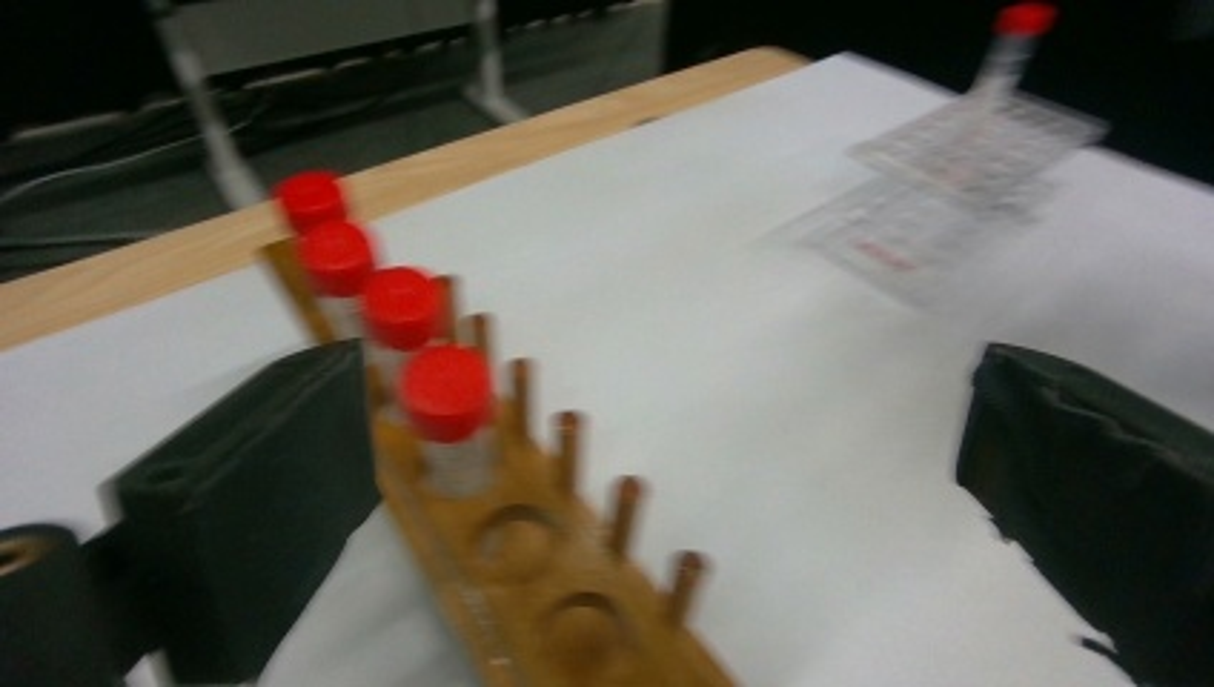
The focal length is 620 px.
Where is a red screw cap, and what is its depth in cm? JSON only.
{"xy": [336, 247], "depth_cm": 16.8}
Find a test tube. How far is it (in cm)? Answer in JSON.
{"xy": [445, 393], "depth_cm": 13.7}
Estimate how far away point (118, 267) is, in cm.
38.9
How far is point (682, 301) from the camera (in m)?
0.361
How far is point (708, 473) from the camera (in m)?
0.278
